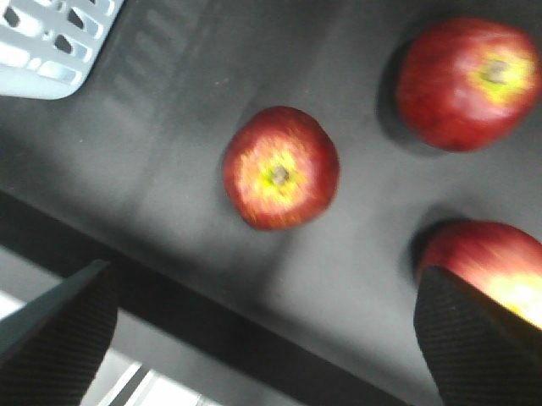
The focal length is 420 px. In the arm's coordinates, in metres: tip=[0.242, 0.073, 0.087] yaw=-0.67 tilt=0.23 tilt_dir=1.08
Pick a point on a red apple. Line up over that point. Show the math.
Red apple: at (471, 75)
Spot straight below the gripper: (275, 213)
Error right in the image ≈ 0.103 m
Error up in the image ≈ 0.078 m
Image right, in the arm's axes = (cos(yaw), sin(yaw)) = (cos(-0.67), sin(-0.67)) = (0.784, -0.621)
Image up, in the arm's axes = (-sin(yaw), cos(yaw)) = (0.621, 0.784)
Move = error right × image right + error up × image up = 0.103 × (0.784, -0.621) + 0.078 × (0.621, 0.784) = (0.129, -0.003) m
New position = tip + move = (0.242, 0.073) + (0.129, -0.003) = (0.371, 0.070) m
Length of the move = √(0.129² + (-0.003)²) = 0.129 m
Lined up before the move (within 0.02 m)? 0.129 ≥ 0.02, so no
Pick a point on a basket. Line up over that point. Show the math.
Basket: at (52, 38)
Spot straight below the gripper: (275, 213)
Error right in the image ≈ -0.123 m
Error up in the image ≈ 0.093 m
Image right, in the arm's axes = (cos(yaw), sin(yaw)) = (cos(-0.67), sin(-0.67)) = (0.784, -0.621)
Image up, in the arm's axes = (-sin(yaw), cos(yaw)) = (0.621, 0.784)
Move = error right × image right + error up × image up = -0.123 × (0.784, -0.621) + 0.093 × (0.621, 0.784) = (-0.039, 0.149) m
New position = tip + move = (0.242, 0.073) + (-0.039, 0.149) = (0.203, 0.222) m
Length of the move = √((-0.039)² + 0.149²) = 0.154 m
Lined up before the move (within 0.02 m)? 0.154 ≥ 0.02, so no
